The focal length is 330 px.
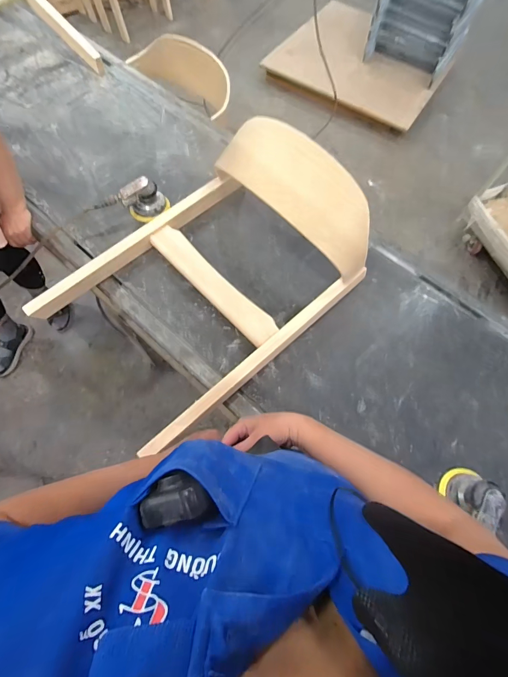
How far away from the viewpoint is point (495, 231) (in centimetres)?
167.0

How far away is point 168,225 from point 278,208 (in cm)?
34.1

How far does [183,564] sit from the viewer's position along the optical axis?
0.708 feet

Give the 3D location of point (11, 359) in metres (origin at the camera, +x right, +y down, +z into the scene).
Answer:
(-1.139, 0.099, 1.559)

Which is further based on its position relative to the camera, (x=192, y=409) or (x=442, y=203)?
(x=442, y=203)

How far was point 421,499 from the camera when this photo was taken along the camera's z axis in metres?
0.394

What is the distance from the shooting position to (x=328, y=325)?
891mm

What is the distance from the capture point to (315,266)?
38.03 inches

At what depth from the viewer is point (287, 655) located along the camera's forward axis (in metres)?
0.192

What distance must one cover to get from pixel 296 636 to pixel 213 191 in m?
1.002

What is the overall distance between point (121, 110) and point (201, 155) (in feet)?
1.155

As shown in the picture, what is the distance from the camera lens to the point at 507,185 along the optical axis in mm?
1756

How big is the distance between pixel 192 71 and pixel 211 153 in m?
0.476

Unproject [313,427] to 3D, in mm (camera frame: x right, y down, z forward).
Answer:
(86, 130, 483)

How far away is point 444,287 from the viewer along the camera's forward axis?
95.5 cm

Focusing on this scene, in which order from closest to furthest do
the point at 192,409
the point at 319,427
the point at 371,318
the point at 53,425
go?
the point at 319,427 → the point at 192,409 → the point at 371,318 → the point at 53,425

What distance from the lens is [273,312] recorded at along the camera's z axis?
89.9 centimetres

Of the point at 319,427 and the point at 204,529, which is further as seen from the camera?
the point at 319,427

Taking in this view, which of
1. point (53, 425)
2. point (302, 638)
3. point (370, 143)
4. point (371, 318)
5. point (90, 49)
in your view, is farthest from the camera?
point (370, 143)

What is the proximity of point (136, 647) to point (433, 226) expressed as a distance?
2.334 m

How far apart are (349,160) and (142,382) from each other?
1.851m

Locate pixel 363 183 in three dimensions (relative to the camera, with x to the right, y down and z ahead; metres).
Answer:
(0.705, -1.001, 2.135)

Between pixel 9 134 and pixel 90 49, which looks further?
pixel 90 49
